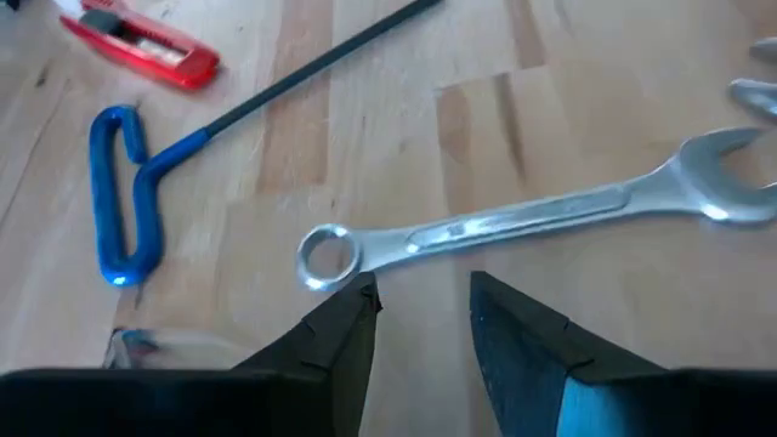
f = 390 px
Prompt: Left or right of the gripper: the silver wrench @ [522, 219]?
A: left
B: right
Response: B

Prompt: Figure out the distance from the fingertips to the blue-handled hex key @ [122, 193].
A: 225 millimetres
B: 153 millimetres
C: 104 millimetres
Response: B

Prompt: how far up or down should you move the gripper, in its own frame, to line up on the silver wrench @ [522, 219]? Give it in mm.
Response: 15 millimetres up

Prompt: Robot, how far forward along the gripper's pointing direction is the silver wrench @ [522, 219] from your fingertips? Give it in mm.
Response: 17 millimetres

